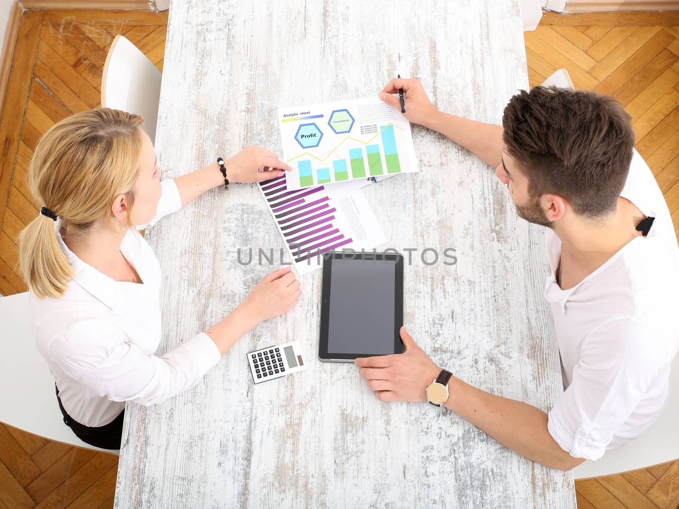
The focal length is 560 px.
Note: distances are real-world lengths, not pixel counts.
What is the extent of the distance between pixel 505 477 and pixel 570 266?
50cm

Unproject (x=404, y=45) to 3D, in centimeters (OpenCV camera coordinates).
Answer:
(19, -60, 160)

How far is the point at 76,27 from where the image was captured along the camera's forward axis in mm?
2813

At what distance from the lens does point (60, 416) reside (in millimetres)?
1555

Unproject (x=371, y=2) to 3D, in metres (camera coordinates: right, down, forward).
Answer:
(0.09, -0.75, 1.64)

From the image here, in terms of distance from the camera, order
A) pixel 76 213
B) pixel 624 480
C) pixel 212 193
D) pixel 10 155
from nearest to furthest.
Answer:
pixel 76 213
pixel 212 193
pixel 624 480
pixel 10 155

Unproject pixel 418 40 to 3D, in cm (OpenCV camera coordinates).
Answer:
(23, -62, 160)

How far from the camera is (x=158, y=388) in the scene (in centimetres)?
119

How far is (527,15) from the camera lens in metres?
2.22

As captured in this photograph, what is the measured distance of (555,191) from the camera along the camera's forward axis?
3.79 ft

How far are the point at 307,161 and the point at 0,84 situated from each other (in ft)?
6.55

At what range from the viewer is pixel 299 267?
1380mm

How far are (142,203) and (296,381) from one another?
536 millimetres

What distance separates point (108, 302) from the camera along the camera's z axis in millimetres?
1220

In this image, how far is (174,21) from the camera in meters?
1.63

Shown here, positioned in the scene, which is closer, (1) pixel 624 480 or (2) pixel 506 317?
(2) pixel 506 317

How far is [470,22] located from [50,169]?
3.89ft

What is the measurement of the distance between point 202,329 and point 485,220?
75cm

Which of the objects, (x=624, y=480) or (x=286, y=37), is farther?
(x=624, y=480)

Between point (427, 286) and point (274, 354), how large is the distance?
1.32 ft

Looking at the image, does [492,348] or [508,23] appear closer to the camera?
[492,348]

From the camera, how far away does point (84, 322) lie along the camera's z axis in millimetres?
1152

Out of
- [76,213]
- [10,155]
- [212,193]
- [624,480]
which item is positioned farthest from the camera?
[10,155]
